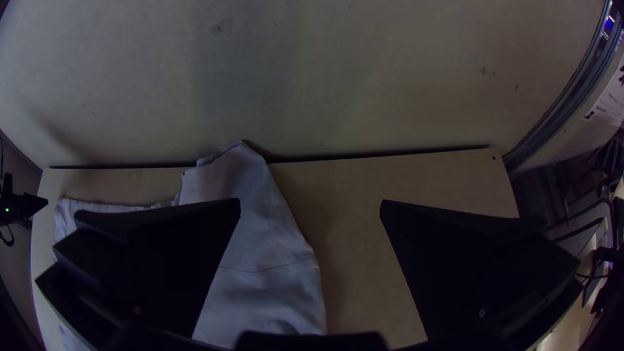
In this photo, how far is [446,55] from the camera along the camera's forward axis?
0.171m

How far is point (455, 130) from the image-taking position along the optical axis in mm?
271

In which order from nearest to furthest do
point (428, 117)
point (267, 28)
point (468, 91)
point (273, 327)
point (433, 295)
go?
1. point (433, 295)
2. point (267, 28)
3. point (273, 327)
4. point (468, 91)
5. point (428, 117)

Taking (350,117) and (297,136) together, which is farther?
(297,136)

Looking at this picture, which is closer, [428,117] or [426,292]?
[426,292]

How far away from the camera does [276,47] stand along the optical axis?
0.169m

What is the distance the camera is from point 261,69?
188 mm

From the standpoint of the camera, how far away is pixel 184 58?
168 millimetres

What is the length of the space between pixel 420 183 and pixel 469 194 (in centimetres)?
8.3

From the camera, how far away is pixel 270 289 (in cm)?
20.9

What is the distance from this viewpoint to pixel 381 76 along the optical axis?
198 millimetres

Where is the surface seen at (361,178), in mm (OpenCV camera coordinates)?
(64, 38, 277)

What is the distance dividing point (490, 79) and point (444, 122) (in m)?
0.089

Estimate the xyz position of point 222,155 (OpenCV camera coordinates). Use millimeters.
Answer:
(-122, 9, 293)

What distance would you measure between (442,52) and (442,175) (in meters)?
0.173

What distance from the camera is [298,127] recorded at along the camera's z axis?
26.1cm

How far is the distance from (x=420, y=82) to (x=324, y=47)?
0.107m

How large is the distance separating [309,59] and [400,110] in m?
0.123

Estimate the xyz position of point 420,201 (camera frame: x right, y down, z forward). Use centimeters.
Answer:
(14.0, 6.8, 25.5)

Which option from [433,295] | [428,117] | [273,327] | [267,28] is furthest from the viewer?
[428,117]

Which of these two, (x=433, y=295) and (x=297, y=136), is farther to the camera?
(x=297, y=136)

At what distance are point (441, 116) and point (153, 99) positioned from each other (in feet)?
1.144

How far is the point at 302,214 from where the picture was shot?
0.256m
